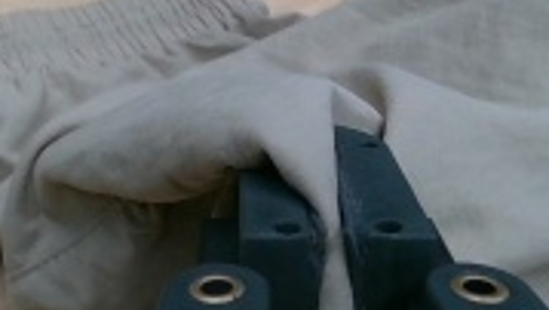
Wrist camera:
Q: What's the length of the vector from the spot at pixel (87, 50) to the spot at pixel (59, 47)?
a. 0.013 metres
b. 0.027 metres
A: a.
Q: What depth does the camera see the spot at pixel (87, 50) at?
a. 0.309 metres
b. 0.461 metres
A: a.
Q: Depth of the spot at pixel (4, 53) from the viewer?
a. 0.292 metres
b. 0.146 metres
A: a.
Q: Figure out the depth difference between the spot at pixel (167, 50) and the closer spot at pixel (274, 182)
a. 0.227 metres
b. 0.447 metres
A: a.
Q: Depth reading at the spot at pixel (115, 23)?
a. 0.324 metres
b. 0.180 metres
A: a.
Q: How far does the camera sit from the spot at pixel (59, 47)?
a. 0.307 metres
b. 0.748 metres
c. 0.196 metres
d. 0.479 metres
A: a.
